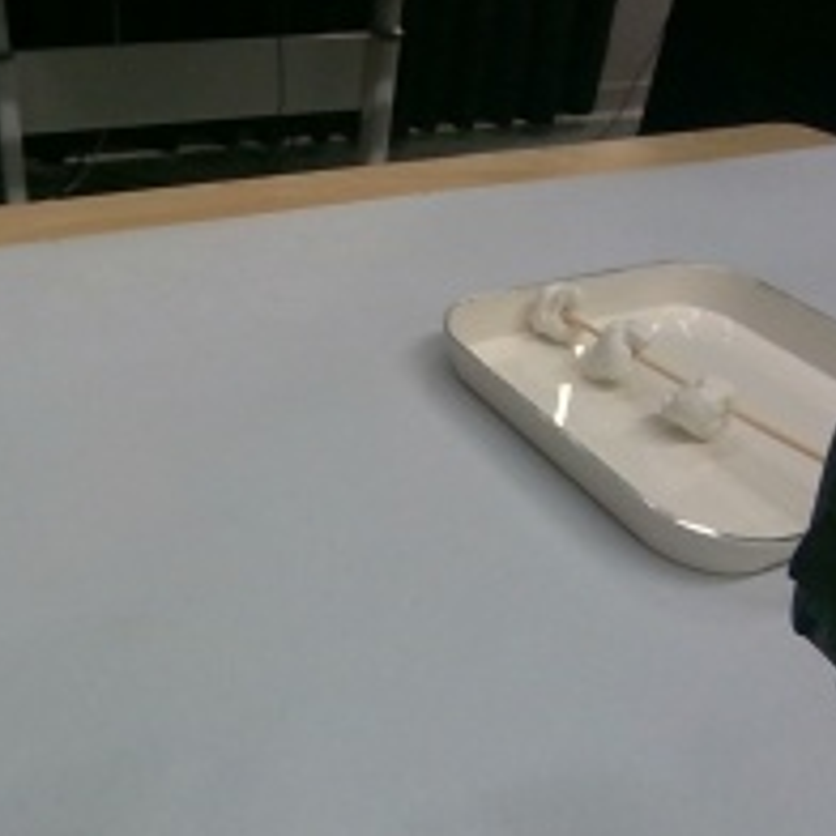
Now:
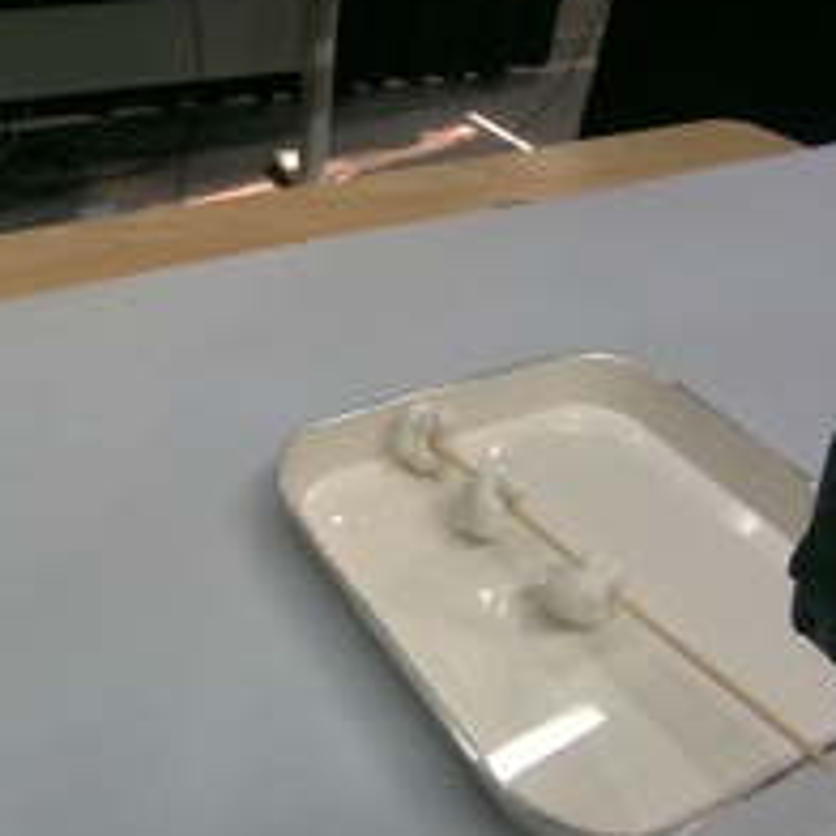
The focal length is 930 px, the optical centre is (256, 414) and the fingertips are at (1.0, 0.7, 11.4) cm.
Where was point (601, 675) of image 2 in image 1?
[718, 469]
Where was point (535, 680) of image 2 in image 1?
[666, 471]
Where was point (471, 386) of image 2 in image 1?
[593, 282]
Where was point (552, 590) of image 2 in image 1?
[677, 404]
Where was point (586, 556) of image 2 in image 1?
[703, 380]
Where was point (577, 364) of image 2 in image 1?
[683, 268]
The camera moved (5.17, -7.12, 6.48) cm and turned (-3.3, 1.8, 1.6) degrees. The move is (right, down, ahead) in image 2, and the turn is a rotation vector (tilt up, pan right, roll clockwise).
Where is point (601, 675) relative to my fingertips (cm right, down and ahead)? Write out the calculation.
Match in image 1: (718, 469)
Lens distortion: small
With the camera's turn undone = (718, 469) rotated by (3.3, -1.8, -1.6) degrees = (682, 403)
Disparity in y = 403 - 675 = -272 px
Pixels from centre = 403 - 414 = -11 px
Depth = (focal length · move down - pixels from centre · move ahead) / disparity = (930 · (-7.12) - (-11) · 6.48) / (-272) = (-6621.6 - (-71.28)) / (-272) = -6550.32 / (-272) = 24.1 cm
Right of the camera = (x - centre x) · depth / focal length = (601 - 256) · 24.1 / 930 = 8.9 cm
Down from the camera = (y - centre y) · depth / focal length = (675 - 414) · 24.1 / 930 = 6.8 cm
From the fingertips = (right, down, depth) - fingertips = (8.9, 6.8, 24.1) - (1.0, 0.7, 11.4) = (7.9, 6.1, 12.7) cm
Between the fingers? no
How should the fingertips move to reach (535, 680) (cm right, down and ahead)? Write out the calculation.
Match in image 1: (666, 471)
Lens distortion: small
With the camera's turn undone = (666, 471) rotated by (3.3, -1.8, -1.6) degrees = (632, 406)
Disparity in y = 406 - 680 = -274 px
Pixels from centre = 406 - 414 = -8 px
Depth = (focal length · move down - pixels from centre · move ahead) / disparity = (930 · (-7.12) - (-8) · 6.48) / (-274) = (-6621.6 - (-51.84)) / (-274) = -6569.76 / (-274) = 24.0 cm
Right of the camera = (x - centre x) · depth / focal length = (535 - 256) · 24.0 / 930 = 7.2 cm
Down from the camera = (y - centre y) · depth / focal length = (680 - 414) · 24.0 / 930 = 6.9 cm
From the fingertips = (right, down, depth) - fingertips = (7.2, 6.9, 24.0) - (1.0, 0.7, 11.4) = (6.2, 6.2, 12.6) cm
Between the fingers? no
